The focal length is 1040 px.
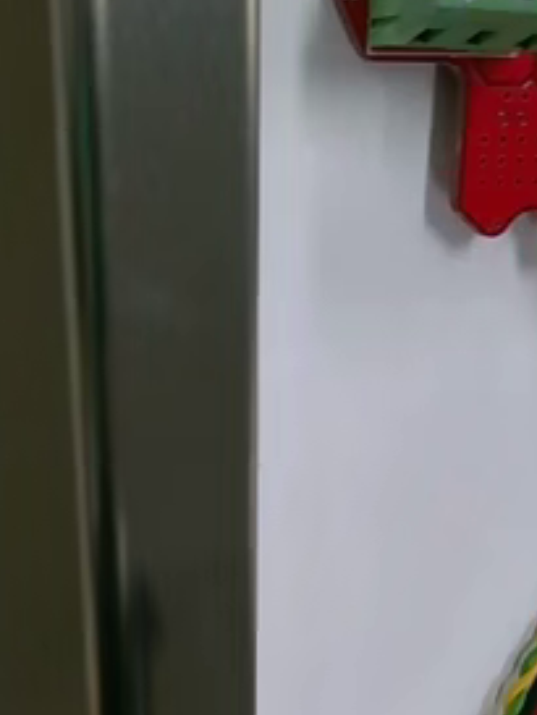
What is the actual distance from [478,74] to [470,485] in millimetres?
48

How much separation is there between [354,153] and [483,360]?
30 millimetres

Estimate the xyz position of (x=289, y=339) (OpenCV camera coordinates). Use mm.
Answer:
(2, -2, 111)

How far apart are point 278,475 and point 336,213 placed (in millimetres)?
29

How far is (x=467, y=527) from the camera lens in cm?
12.9

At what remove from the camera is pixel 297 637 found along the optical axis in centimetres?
12.0

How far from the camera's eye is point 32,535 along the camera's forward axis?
0.09 meters

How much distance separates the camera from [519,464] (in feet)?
0.43

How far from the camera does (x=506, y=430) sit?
0.13m

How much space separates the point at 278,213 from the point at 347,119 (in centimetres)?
1.2

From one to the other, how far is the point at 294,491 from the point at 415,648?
0.099 feet

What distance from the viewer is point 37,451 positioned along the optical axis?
0.09 m

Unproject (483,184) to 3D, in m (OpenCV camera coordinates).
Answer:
(0.023, -0.018, 0.115)

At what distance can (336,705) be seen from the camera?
4.95 inches

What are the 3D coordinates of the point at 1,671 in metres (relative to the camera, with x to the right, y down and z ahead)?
(-0.025, 0.030, 0.094)

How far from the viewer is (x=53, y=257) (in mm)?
89

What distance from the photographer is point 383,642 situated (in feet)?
0.42

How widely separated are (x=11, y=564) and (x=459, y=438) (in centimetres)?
5.7
